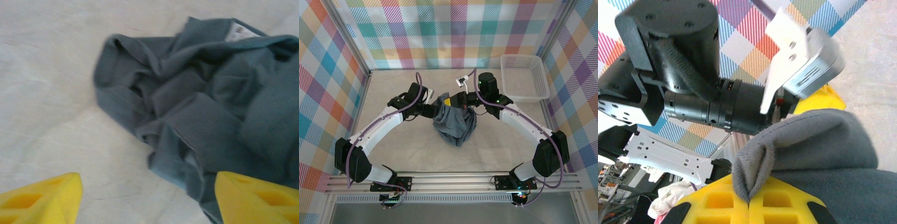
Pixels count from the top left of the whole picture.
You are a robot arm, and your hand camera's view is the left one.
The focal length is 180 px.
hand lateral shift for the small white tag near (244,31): 14 centimetres right.
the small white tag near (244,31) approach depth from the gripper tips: 21 centimetres.
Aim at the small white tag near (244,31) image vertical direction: Up.
